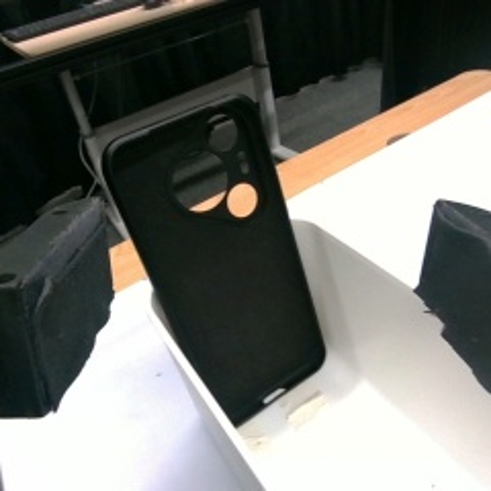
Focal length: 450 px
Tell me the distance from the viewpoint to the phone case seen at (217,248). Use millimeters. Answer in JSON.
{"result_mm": 218}
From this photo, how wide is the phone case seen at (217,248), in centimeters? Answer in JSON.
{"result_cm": 7.7}
